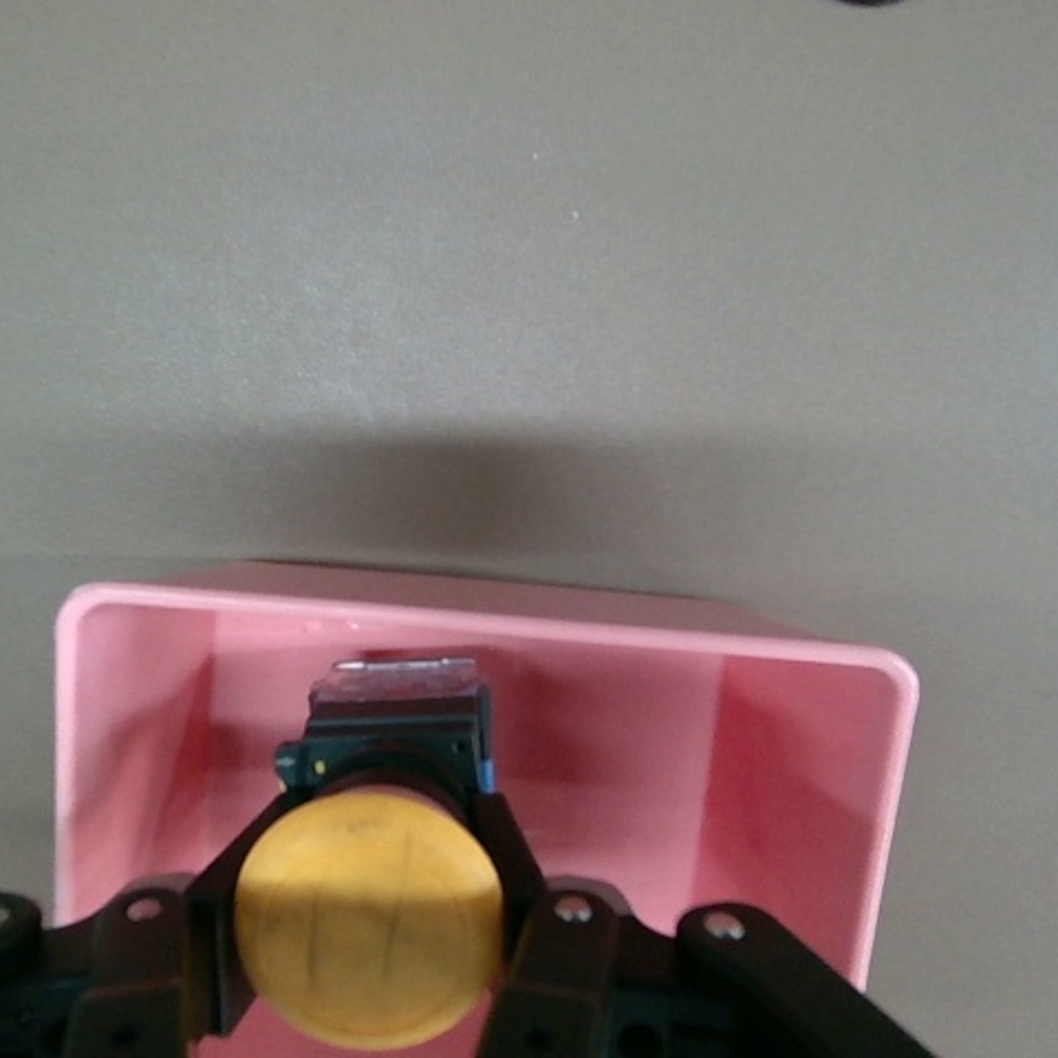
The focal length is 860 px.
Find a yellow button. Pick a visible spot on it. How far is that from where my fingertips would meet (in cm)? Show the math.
Where the fingertips would meet: pixel (394, 843), depth: about 16.4 cm
Yellow button: pixel (369, 902), depth: about 11.5 cm
Ahead = object depth - fingertip depth = 11.5 - 16.4 = -4.9 cm
Right of the fingertips: about 0.0 cm
Down from the fingertips: about -0.9 cm
Distance = sqrt(ahead^2 + right^2 + down^2) = sqrt((-4.9)^2 + 0.0^2 + (-0.9)^2) = 5.0 cm
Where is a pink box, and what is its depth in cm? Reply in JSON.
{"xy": [697, 750], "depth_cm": 21.5}
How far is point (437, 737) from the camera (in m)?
0.154
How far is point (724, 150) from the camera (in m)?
0.198
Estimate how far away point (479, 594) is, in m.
0.177
